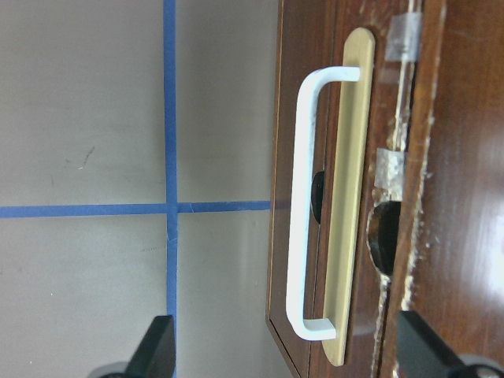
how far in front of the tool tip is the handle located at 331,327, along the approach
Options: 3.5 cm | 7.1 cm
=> 7.1 cm
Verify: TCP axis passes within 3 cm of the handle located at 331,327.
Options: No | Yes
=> No
